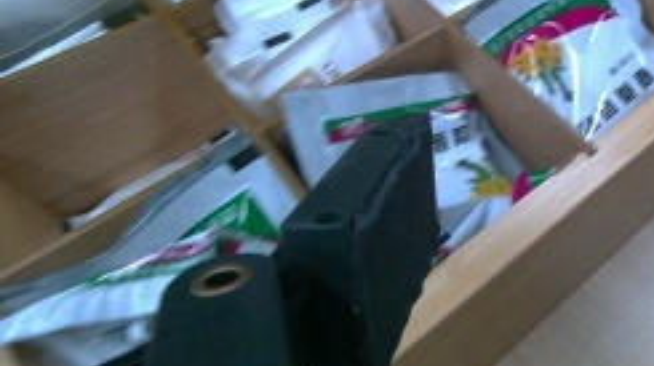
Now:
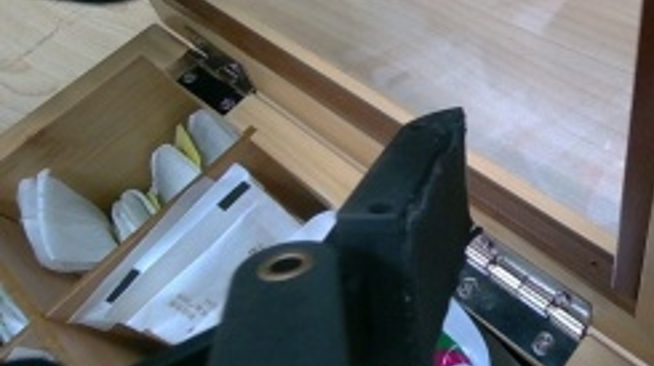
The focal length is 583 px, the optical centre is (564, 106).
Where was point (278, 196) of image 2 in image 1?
out of view
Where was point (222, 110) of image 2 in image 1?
out of view
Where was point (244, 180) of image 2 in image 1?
out of view
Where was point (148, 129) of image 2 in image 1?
out of view
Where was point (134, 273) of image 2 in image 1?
out of view
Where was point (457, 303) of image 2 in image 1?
out of view
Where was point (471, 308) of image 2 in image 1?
out of view
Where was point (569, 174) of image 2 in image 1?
out of view
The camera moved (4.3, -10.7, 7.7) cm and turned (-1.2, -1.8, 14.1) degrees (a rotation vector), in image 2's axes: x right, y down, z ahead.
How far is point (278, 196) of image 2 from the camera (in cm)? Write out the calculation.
Same point in image 1: out of view, so can't triangulate
Estimated depth ~ 18.6 cm
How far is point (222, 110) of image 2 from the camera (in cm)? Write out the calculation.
Same point in image 1: out of view, so can't triangulate
Estimated depth ~ 19.0 cm
